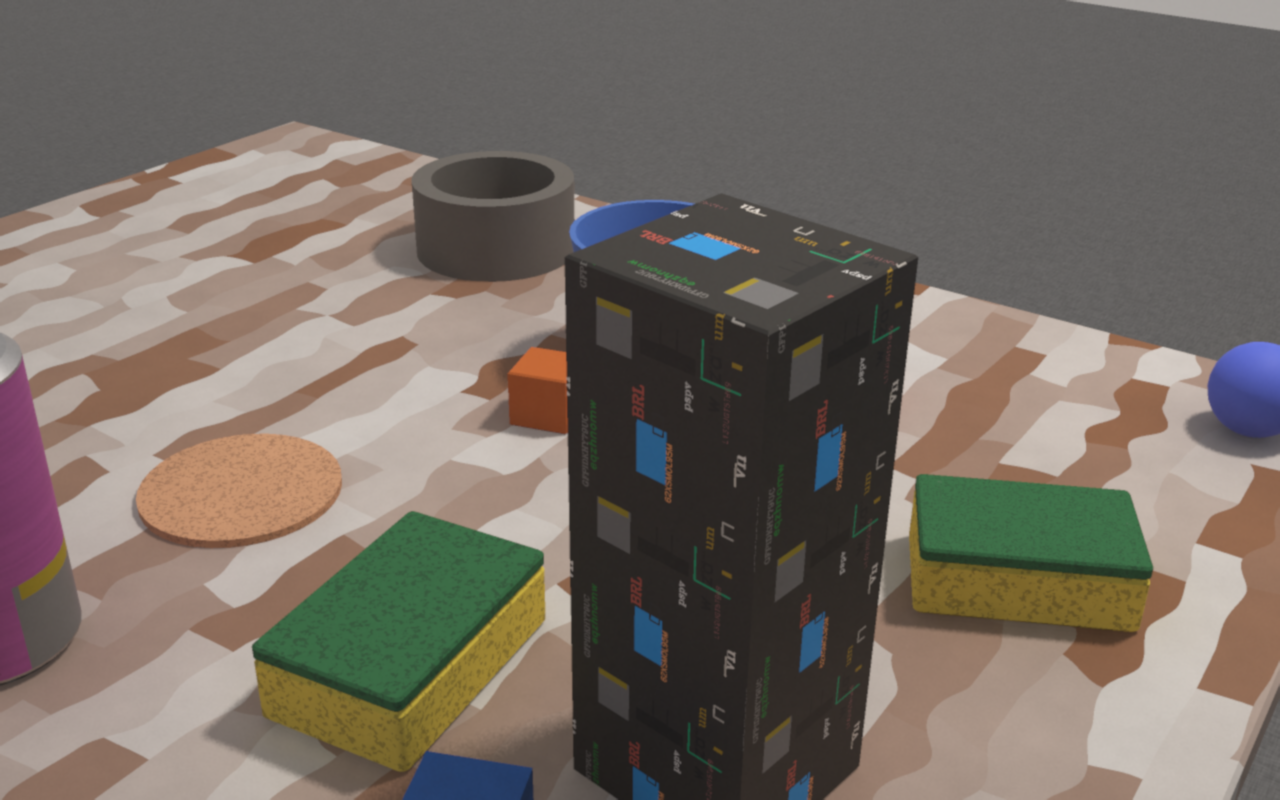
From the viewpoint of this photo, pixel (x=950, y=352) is 75.3 centimetres away.
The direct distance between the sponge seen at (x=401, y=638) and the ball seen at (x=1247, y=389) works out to 41.6 centimetres.
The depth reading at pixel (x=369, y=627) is 48.6 centimetres.
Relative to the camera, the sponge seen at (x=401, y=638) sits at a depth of 48.1 centimetres.
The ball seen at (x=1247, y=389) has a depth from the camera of 65.1 centimetres.
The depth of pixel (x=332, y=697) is 46.7 centimetres.
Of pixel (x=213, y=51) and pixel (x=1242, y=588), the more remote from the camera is pixel (x=213, y=51).
